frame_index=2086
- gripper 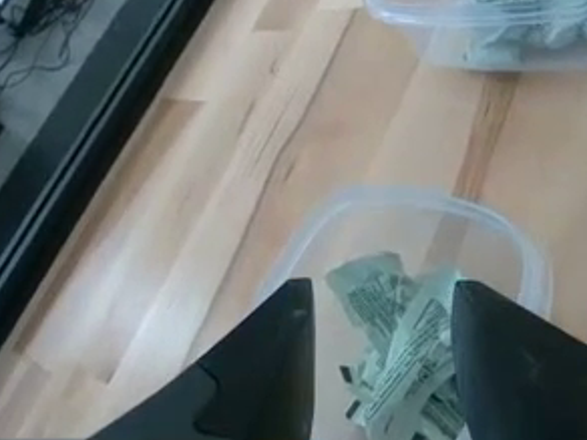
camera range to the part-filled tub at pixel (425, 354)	191 millimetres
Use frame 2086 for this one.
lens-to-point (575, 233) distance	224 millimetres
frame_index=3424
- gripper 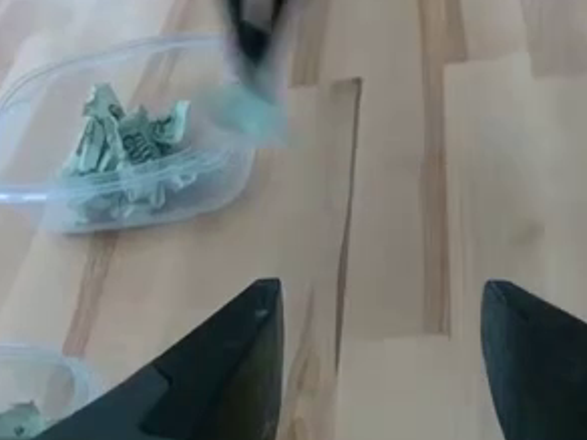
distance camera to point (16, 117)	429 millimetres
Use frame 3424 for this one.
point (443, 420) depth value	229 millimetres
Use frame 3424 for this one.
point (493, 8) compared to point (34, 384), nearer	point (34, 384)
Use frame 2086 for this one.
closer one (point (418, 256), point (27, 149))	point (418, 256)
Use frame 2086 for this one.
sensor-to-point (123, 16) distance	2402 millimetres
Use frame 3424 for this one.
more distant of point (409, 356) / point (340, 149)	point (340, 149)
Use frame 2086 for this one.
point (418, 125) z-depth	288 millimetres
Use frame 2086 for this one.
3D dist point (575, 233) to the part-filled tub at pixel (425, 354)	77 millimetres
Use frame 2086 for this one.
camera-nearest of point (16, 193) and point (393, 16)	point (393, 16)
